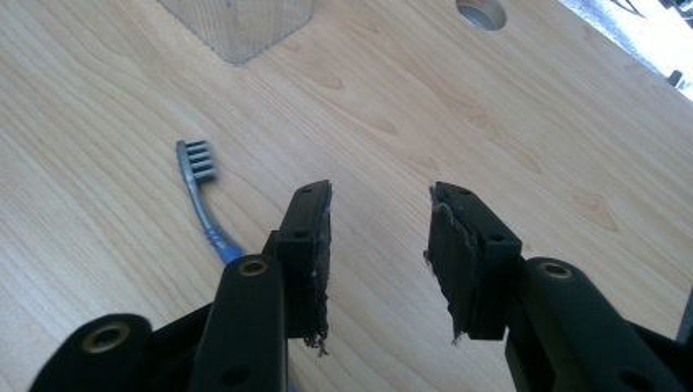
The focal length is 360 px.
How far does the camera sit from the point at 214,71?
23.3 centimetres

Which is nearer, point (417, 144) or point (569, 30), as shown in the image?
point (417, 144)

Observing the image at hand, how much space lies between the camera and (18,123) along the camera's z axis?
194 mm

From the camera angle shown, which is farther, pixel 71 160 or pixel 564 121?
pixel 564 121

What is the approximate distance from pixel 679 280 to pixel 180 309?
32.5cm

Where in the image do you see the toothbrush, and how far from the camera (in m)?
(187, 164), 0.194 m

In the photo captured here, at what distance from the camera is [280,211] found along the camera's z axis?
0.21m

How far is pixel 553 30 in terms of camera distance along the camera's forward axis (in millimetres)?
327

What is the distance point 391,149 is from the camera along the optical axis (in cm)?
23.9

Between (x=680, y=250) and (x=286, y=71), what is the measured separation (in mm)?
314

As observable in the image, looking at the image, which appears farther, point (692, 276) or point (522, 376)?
point (692, 276)

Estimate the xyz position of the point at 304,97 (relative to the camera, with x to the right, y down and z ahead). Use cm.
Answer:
(-2.8, -6.7, 24.0)

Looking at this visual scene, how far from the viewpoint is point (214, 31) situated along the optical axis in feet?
0.72

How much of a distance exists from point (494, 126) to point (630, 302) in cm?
14.9

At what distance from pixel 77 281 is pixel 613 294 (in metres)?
0.32

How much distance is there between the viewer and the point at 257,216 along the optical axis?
203 millimetres

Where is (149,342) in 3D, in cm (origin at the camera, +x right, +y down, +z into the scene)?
(-3.1, 2.3, 5.6)

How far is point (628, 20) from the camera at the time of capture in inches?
57.87

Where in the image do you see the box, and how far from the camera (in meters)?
[237,25], 0.212 meters
